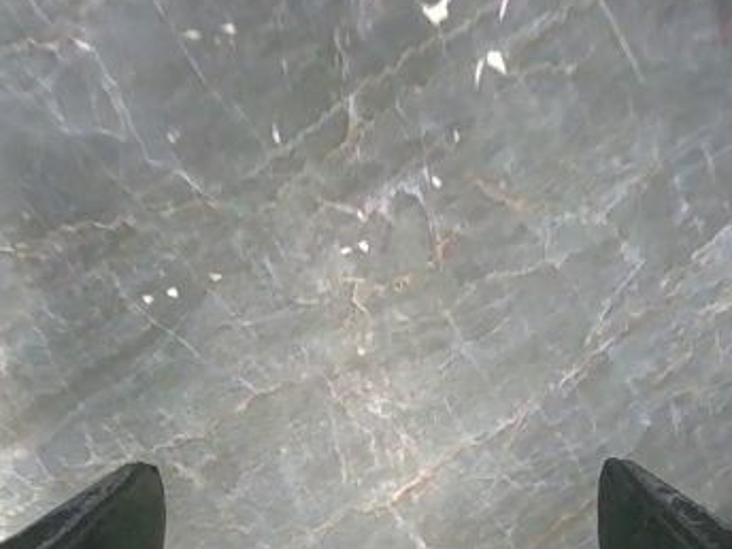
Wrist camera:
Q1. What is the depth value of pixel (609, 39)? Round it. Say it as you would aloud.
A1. thirty-one centimetres

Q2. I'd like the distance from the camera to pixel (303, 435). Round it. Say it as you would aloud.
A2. twenty-nine centimetres

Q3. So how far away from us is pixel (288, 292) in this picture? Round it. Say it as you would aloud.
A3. twenty-nine centimetres

